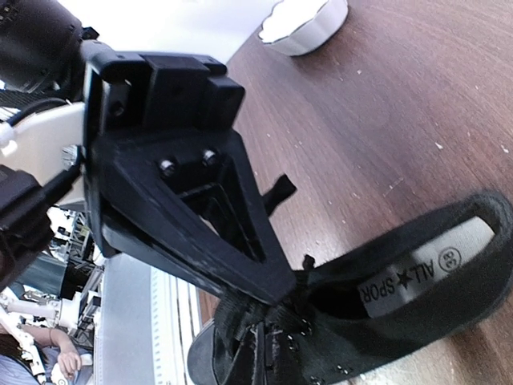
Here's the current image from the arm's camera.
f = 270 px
To bring the shoe @ (425, 281) and the gripper together by moving only the shoe @ (425, 281), which way should it go in the camera view: left or right?

left

Coming at the size label @ (406, 278) from the side nearest the gripper: is that from the right or left in the image?

left

